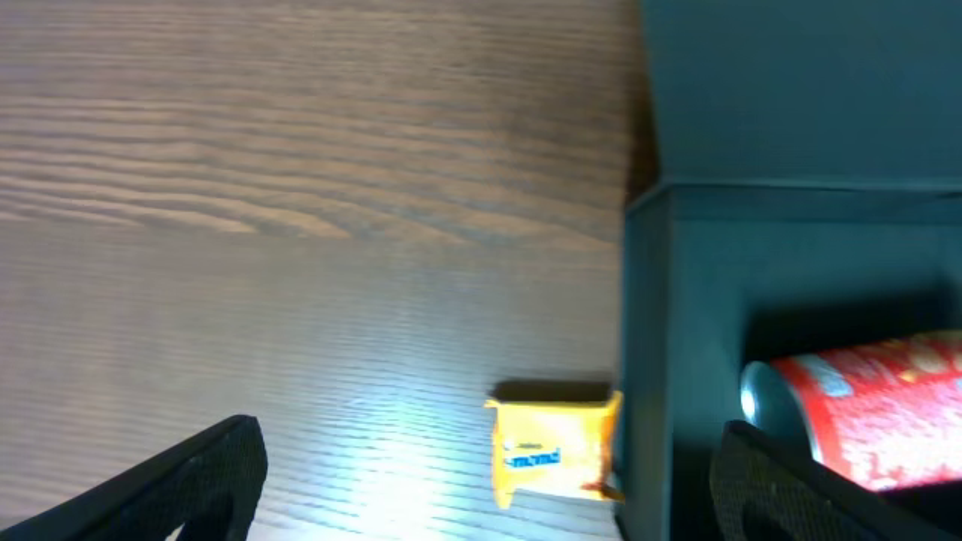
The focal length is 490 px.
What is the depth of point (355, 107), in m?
0.300
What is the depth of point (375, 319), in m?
0.296
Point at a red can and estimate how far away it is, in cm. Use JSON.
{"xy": [860, 404], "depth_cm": 21.0}
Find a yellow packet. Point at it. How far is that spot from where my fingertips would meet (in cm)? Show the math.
Where the fingertips would meet: pixel (479, 444), depth ≈ 9.5 cm
Yellow packet: pixel (552, 436), depth ≈ 26.1 cm
Forward = object depth − fingertip depth = 26.1 − 9.5 = 16.6 cm
Right of the fingertips ≈ 3.7 cm
Down from the fingertips ≈ 5.5 cm
Total distance = √(forward² + right² + down²) = √(16.6² + 3.7² + 5.5²) = 17.9 cm
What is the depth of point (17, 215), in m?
0.314
